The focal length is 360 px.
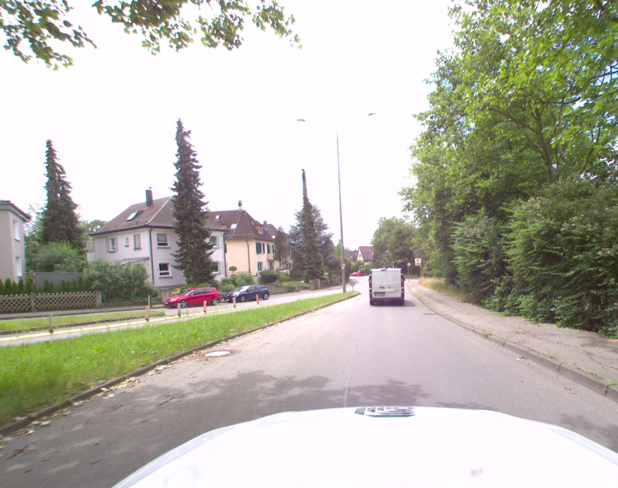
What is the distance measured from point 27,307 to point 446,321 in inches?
1091

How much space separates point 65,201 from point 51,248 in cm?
651

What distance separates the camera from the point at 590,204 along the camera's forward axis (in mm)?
7779

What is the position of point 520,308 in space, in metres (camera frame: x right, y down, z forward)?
(6.70, 2.02, 10.35)

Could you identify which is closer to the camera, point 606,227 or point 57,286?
point 606,227

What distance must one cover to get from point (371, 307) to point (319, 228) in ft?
163

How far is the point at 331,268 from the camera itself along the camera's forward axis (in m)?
67.7

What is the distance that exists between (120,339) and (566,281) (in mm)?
10606

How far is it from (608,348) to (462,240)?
37.4 ft

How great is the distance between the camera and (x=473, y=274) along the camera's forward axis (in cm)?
1582

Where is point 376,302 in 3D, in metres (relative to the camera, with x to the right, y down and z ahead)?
(3.49, 2.93, 17.95)

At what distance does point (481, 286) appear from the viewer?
652 inches

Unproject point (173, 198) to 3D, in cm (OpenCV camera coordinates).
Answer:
(-1208, -408, 3717)

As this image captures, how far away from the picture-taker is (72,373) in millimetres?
5710

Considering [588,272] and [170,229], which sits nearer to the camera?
[588,272]

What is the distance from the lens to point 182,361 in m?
7.00

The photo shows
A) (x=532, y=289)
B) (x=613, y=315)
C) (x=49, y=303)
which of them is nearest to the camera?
(x=613, y=315)

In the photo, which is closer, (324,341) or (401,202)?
(324,341)

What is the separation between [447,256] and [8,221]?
30967 millimetres

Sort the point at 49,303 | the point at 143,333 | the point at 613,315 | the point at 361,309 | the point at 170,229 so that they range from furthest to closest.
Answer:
1. the point at 170,229
2. the point at 49,303
3. the point at 361,309
4. the point at 143,333
5. the point at 613,315

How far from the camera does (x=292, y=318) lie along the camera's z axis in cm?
1337

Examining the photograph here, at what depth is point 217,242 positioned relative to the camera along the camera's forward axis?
140 feet

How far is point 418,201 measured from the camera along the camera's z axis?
25.2m
